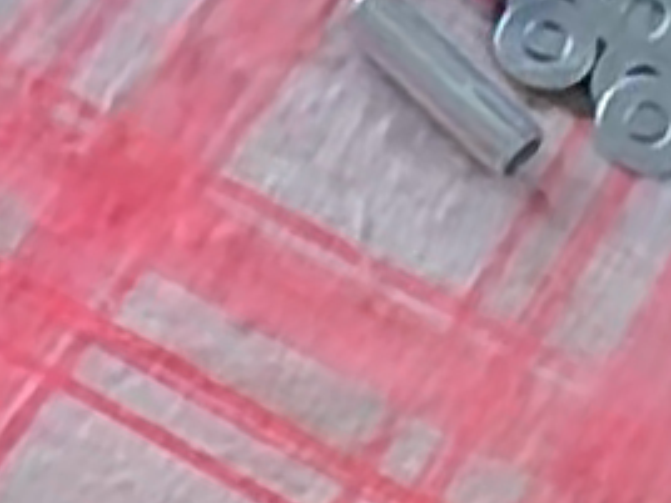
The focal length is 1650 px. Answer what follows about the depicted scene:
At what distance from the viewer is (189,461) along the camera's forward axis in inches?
11.06

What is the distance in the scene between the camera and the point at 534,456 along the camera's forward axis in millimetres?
281

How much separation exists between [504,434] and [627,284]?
0.04m

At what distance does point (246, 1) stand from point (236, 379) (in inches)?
2.91

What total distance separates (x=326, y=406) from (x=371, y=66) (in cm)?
6.5

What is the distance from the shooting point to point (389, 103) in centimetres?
30.6

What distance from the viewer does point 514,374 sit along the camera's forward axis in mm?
287

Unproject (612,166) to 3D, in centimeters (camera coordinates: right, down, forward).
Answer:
(5.1, -1.6, 30.0)

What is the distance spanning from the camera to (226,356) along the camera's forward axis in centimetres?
28.9

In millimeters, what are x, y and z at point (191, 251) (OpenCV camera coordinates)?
(-26, 0, 297)

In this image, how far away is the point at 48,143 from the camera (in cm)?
30.5

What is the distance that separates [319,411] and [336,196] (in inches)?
1.60

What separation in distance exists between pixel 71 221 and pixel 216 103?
0.113 ft

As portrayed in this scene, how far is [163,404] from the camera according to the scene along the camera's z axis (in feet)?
0.94

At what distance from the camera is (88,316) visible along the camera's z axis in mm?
292

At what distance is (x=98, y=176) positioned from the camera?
30.2cm

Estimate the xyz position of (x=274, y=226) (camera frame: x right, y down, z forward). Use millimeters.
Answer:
(-11, -5, 299)

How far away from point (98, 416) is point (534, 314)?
0.255 ft
